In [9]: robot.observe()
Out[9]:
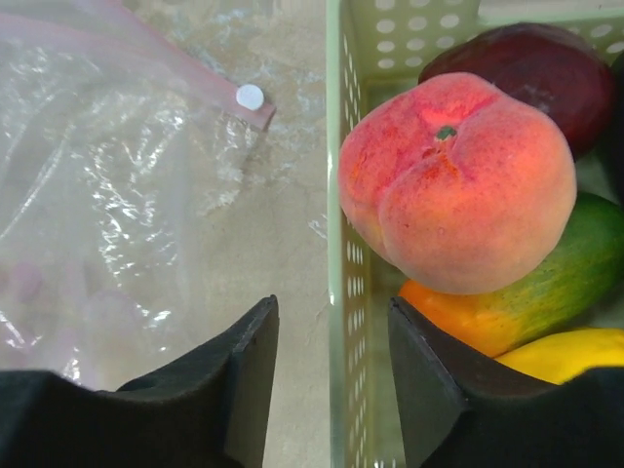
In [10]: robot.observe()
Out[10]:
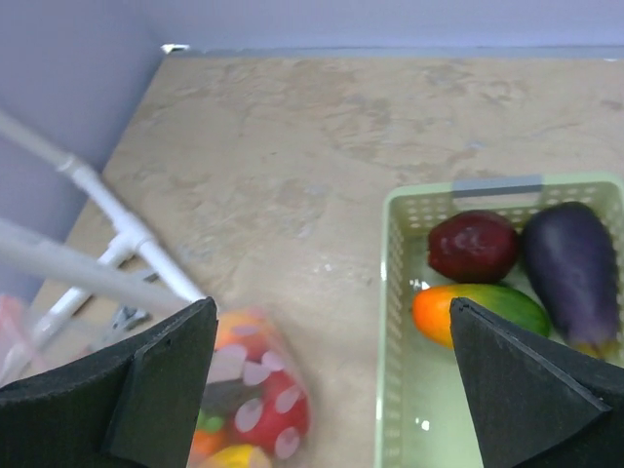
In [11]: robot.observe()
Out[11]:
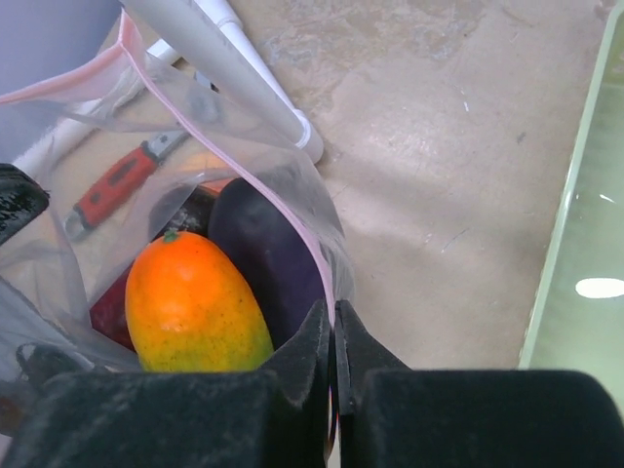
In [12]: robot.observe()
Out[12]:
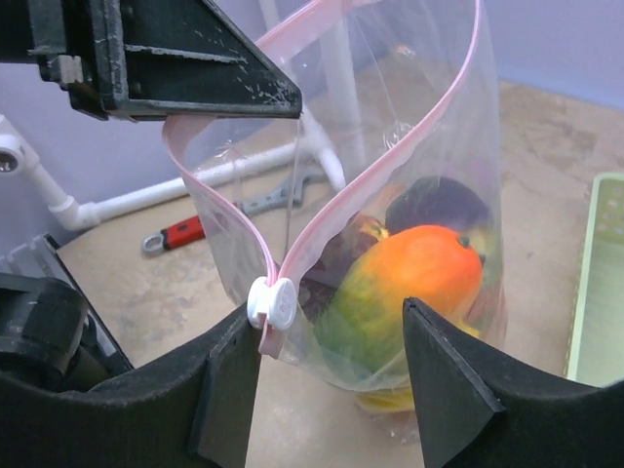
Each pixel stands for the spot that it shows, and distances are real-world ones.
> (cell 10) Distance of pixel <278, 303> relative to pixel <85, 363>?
About 16.0 inches, straight-line.
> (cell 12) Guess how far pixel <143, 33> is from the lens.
Around 7.1 inches.
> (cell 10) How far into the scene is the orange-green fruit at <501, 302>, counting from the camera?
About 14.3 inches.
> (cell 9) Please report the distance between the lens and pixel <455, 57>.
Roughly 7.2 inches.
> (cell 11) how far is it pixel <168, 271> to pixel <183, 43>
I get 4.9 inches.
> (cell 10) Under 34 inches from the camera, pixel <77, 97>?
Yes
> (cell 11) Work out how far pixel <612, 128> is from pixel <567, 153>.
Close to 1.5 inches.
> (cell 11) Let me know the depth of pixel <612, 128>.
Approximately 12.3 inches.
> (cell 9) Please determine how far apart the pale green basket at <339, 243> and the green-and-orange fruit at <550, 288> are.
3.5 inches or so.
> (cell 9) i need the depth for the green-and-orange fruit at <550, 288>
About 6.5 inches from the camera.
